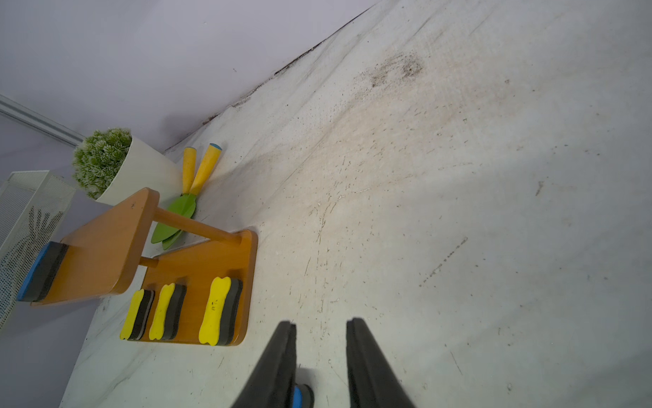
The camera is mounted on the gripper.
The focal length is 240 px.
Prompt: What's the depth of the spot at (x=486, y=73) in this frame?
Response: 25 cm

Prompt: What's the depth of the spot at (x=513, y=171) in this frame?
Response: 20 cm

Prompt: What's the depth of the spot at (x=250, y=49) in this frame?
Response: 45 cm

Prompt: What's the depth of the spot at (x=395, y=27) in this frame?
Response: 34 cm

Prompt: What's the depth of the spot at (x=456, y=134) in this frame?
Response: 24 cm

Prompt: What's the depth of the spot at (x=144, y=86) in this frame?
Response: 51 cm

